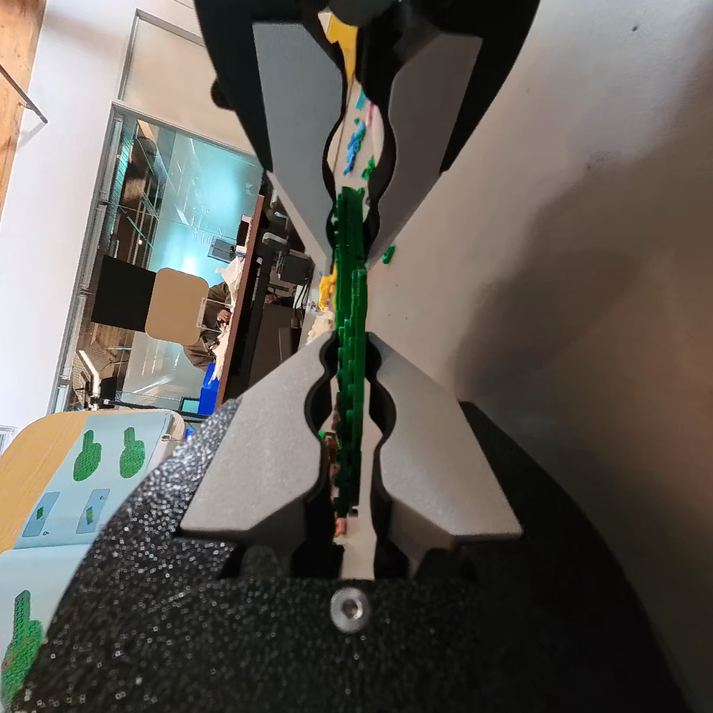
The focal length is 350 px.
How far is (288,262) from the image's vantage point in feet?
2.008

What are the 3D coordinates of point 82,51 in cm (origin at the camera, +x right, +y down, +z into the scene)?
(-261.8, -291.0, 336.1)

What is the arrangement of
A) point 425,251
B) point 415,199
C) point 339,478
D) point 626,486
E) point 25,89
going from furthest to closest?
point 25,89
point 425,251
point 415,199
point 339,478
point 626,486

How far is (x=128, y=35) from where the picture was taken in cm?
347.5

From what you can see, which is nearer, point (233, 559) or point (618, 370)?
point (233, 559)

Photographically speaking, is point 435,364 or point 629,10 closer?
point 629,10

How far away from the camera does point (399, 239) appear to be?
25.5 cm

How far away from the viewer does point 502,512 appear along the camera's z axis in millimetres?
67

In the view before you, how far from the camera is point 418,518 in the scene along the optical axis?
65 mm

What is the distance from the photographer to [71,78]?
3.331 m

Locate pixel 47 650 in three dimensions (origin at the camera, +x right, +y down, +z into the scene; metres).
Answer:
(-0.043, 0.041, 0.046)

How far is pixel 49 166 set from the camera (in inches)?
128.87

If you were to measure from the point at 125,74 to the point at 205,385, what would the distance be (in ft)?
11.835

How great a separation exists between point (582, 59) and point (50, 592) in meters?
0.571

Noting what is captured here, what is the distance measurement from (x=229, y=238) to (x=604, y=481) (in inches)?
167.71

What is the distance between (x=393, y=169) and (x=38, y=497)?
56.6 centimetres

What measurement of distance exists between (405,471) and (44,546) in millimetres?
520

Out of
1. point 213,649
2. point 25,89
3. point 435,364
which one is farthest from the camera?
point 25,89

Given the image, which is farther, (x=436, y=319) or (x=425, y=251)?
(x=425, y=251)

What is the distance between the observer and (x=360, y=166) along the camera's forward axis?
42.6 cm

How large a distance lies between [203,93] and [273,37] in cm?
483.2

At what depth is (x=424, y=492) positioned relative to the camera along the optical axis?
0.070 m

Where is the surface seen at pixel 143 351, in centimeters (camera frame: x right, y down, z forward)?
(-225.0, -4.5, 361.5)
